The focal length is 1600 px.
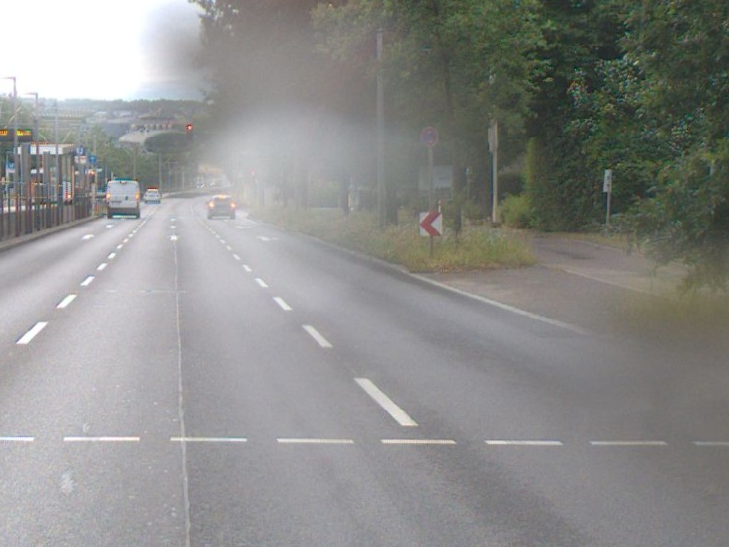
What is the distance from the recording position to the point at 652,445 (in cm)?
1071

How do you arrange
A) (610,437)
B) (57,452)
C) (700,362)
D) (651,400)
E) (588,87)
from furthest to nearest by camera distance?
(588,87)
(700,362)
(651,400)
(610,437)
(57,452)

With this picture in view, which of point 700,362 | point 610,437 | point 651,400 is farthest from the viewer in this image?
point 700,362

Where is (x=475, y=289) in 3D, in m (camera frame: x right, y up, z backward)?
(1.89, -0.26, -28.05)

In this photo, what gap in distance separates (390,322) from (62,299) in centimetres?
608

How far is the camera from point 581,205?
5110 centimetres

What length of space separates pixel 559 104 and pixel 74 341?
34.2 meters

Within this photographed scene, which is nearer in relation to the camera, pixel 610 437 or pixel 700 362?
pixel 610 437

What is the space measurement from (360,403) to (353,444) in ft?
6.87

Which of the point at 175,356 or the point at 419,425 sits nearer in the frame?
the point at 419,425

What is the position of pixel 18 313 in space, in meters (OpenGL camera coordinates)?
(-4.72, -0.52, -21.49)

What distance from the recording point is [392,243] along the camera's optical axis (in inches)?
1566

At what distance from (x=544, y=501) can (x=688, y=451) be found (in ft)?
6.87

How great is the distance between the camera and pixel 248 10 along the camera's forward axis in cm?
4572

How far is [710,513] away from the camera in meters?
8.43

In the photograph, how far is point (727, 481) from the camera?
9361 mm

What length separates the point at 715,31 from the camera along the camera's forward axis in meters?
16.7

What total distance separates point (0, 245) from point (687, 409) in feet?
112

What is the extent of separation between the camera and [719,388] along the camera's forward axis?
14238 mm

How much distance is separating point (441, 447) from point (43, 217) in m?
54.3

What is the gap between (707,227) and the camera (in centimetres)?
1617

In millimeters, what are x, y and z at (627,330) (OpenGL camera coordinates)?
(2954, -615, -18489)

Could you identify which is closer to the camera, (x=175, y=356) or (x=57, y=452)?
(x=57, y=452)
